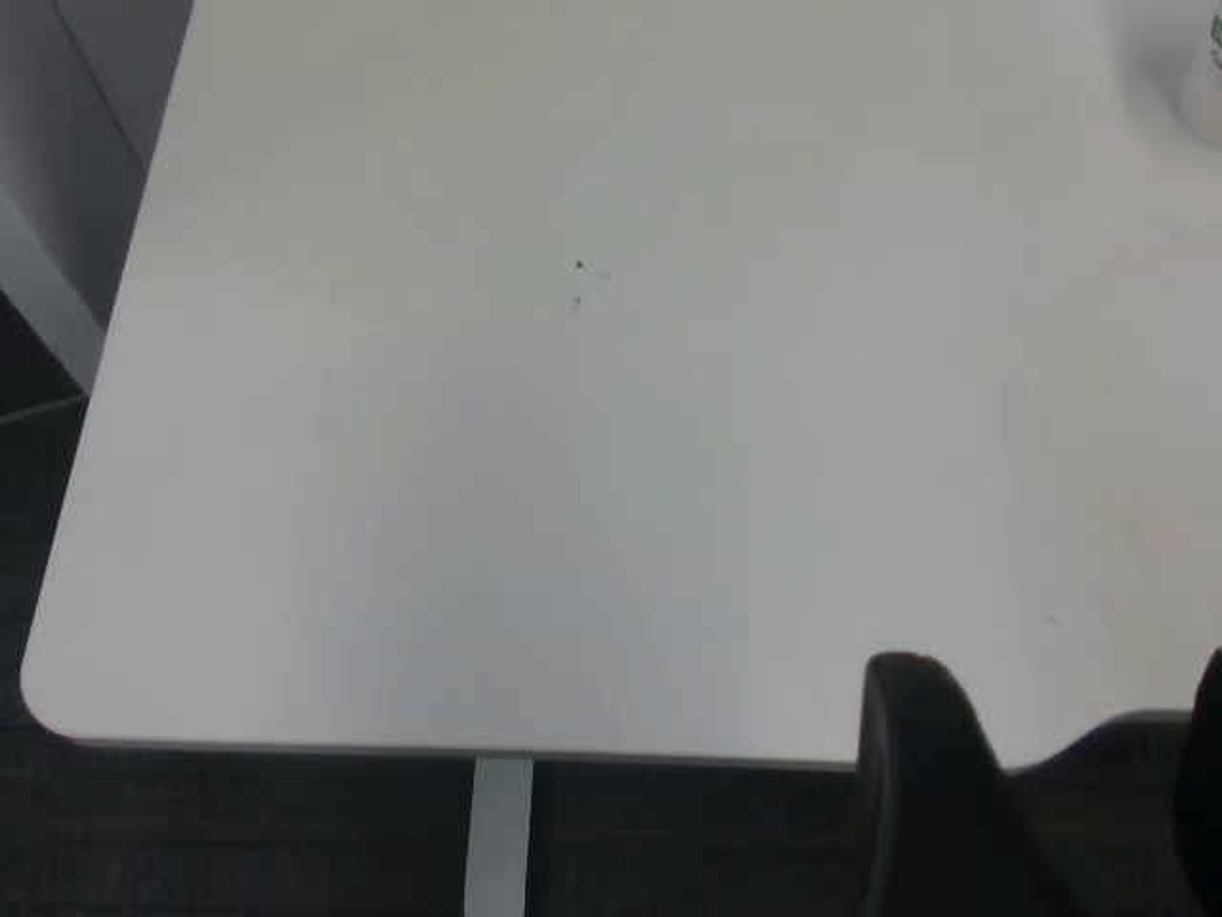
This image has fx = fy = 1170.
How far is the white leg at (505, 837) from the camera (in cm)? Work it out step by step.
Actual size ≈ 6.1 cm
Edges: (468, 835), (527, 839)
Apparent size = sqrt((527 - 468)^2 + (839 - 835)^2) = 59 px
Distance from the camera = focal length * actual size / apparent size = 1170 * 6.1 / 59 = 121.0 cm
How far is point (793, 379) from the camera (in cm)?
54.3
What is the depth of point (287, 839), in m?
1.221
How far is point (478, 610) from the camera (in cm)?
49.6
